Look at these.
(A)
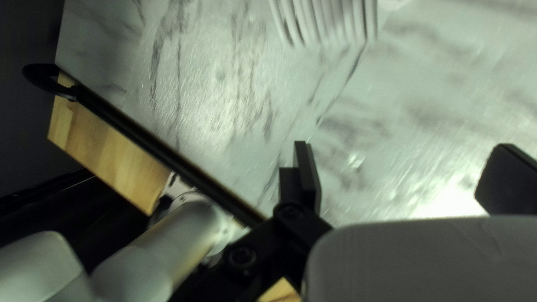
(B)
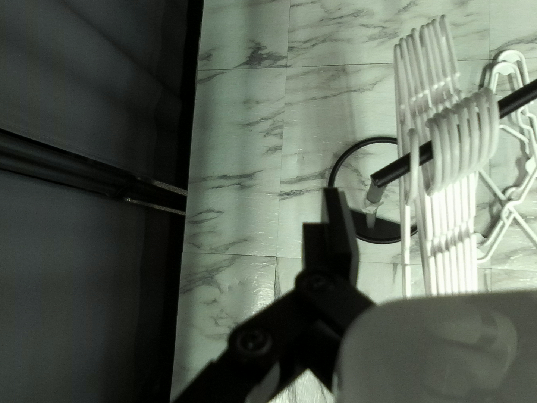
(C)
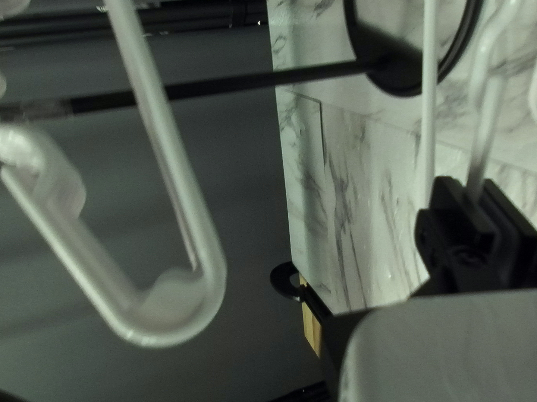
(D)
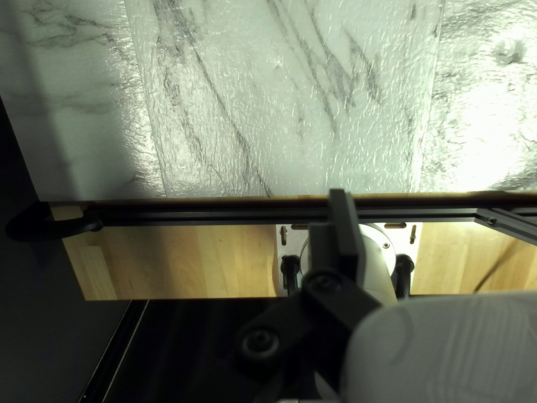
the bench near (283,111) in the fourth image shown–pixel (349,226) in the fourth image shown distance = 341 millimeters
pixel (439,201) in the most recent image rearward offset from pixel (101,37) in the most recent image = 64 millimeters
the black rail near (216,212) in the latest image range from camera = 502 millimeters
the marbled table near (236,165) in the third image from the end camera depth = 663 millimeters
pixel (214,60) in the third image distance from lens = 677 millimeters
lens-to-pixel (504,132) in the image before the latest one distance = 232 millimeters
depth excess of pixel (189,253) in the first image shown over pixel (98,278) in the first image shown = 116 millimeters
